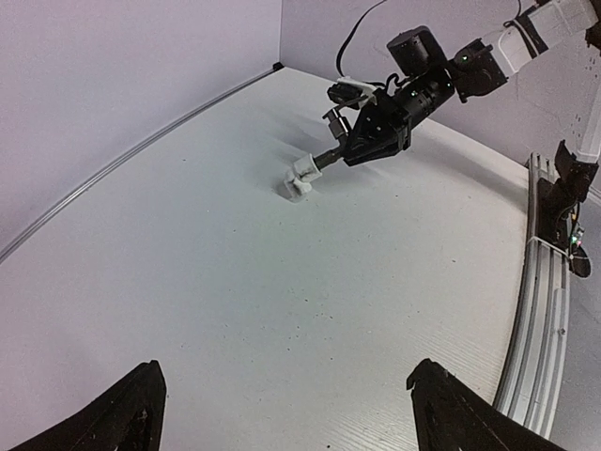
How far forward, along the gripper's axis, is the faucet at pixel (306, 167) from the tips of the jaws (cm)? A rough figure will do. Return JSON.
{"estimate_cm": 39}
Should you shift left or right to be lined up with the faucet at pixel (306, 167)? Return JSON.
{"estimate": "right"}
